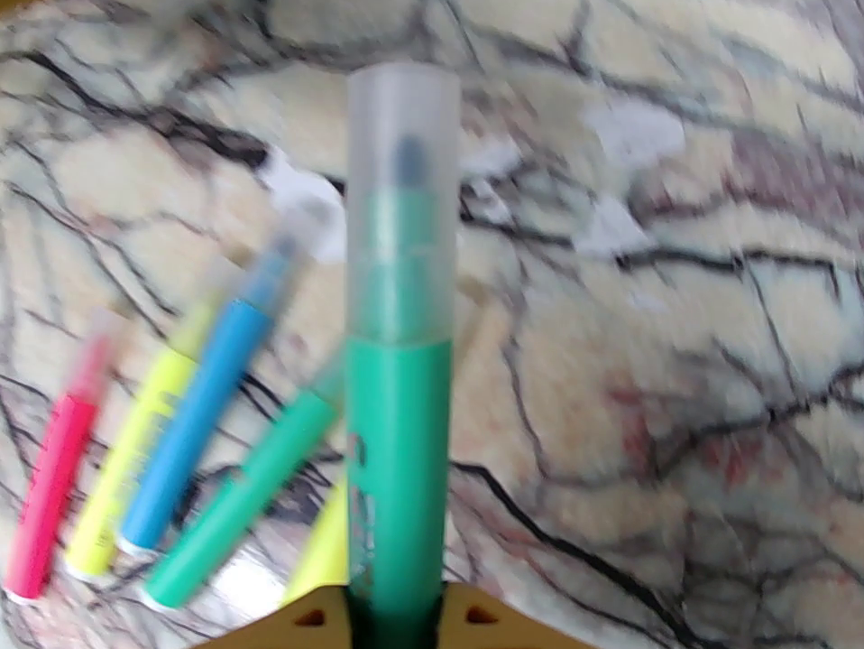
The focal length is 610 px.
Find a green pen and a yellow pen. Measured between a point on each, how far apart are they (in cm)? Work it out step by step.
Green pen: pixel (404, 106), depth ≈ 7.5 cm
Yellow pen: pixel (87, 556), depth ≈ 17.7 cm
Offset in the image plane ≈ 16.6 cm
Depth offset = 17.7 − 7.5 = 10.2 cm
Straight-line distance = √(offset in the image plane² + depth offset²) = √(16.6² + 10.2²) = 19.5 cm
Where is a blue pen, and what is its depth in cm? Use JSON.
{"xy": [248, 319], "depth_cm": 19.1}
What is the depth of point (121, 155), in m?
0.24
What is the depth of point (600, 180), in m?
0.19
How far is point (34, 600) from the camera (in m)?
0.19
